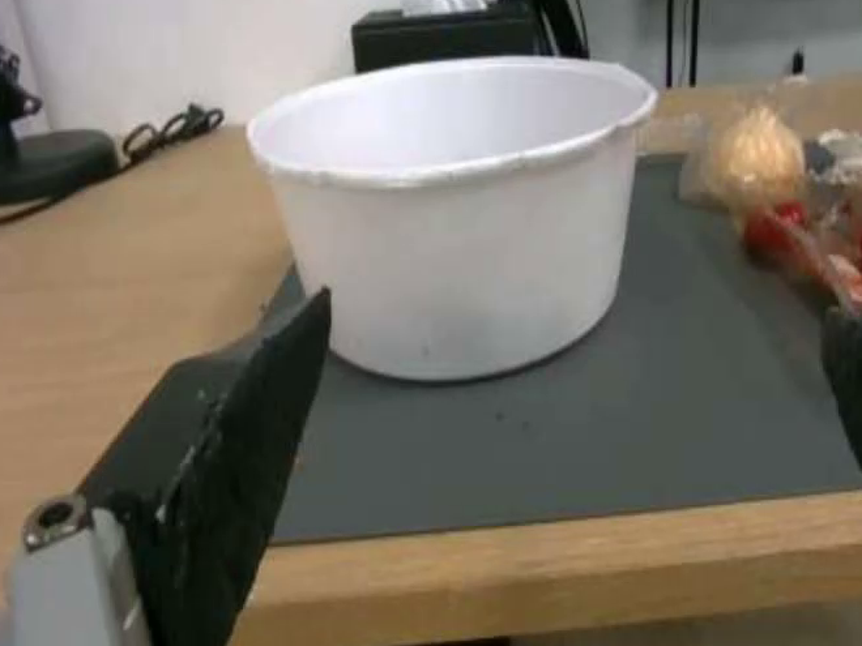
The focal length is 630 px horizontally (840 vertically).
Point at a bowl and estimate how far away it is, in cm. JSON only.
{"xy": [461, 209], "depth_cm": 28.5}
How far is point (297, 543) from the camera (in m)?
0.268
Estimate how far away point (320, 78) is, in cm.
81.8
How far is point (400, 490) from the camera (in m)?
0.282
